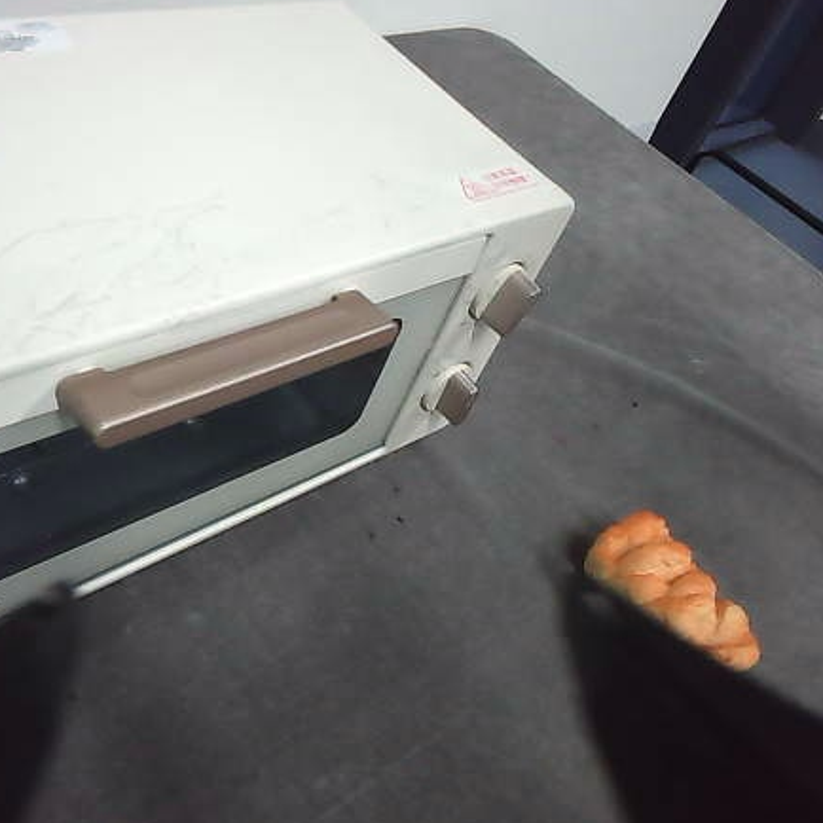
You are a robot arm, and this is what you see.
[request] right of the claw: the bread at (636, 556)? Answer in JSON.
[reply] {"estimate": true}
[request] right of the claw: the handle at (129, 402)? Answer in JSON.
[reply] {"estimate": false}
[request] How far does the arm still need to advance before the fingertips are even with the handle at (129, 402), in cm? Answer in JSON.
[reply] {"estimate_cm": 15.8}
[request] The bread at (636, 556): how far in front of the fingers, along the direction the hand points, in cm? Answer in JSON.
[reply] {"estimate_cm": 32.3}
